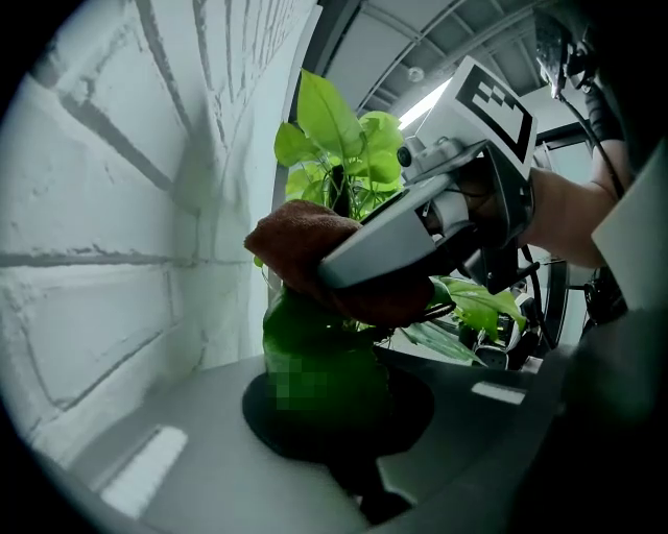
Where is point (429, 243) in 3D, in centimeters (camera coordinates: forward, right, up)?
(9.4, 6.3, 1.4)

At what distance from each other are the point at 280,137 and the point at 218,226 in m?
0.306

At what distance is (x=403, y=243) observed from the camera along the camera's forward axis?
97 mm

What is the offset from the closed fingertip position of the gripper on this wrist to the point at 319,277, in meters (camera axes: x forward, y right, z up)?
(0.011, -0.018, 0.043)

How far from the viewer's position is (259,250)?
0.110 metres

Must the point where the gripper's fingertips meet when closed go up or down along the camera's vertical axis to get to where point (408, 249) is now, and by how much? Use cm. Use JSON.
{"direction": "up", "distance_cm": 6.3}

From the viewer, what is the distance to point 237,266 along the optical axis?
0.395 m

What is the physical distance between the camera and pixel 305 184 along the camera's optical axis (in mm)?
593

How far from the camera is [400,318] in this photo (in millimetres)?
109

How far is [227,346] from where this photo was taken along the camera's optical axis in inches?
11.08

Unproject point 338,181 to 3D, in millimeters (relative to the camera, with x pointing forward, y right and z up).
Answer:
(478, 17, 270)

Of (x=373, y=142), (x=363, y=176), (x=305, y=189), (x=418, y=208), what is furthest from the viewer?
(x=305, y=189)

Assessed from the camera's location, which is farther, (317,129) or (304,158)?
(304,158)

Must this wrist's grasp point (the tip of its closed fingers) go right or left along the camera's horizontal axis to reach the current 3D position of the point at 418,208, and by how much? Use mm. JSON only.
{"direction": "right", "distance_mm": 46}

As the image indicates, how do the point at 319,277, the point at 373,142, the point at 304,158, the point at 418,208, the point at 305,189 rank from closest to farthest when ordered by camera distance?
the point at 418,208, the point at 319,277, the point at 373,142, the point at 304,158, the point at 305,189

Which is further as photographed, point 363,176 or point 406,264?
point 363,176

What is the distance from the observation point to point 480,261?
0.104 m

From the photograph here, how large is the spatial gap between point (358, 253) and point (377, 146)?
0.270 metres

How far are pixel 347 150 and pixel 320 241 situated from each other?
0.966ft

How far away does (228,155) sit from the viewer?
0.700ft

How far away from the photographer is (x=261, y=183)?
0.659m

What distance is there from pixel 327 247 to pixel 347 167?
30.0 cm

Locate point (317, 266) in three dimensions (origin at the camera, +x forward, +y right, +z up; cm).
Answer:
(11.9, -1.2, -0.1)

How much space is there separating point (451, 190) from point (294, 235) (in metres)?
0.115

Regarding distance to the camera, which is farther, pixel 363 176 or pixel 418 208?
pixel 363 176

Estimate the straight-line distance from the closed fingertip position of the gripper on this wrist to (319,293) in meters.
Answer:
0.038

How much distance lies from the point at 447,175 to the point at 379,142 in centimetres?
23.0
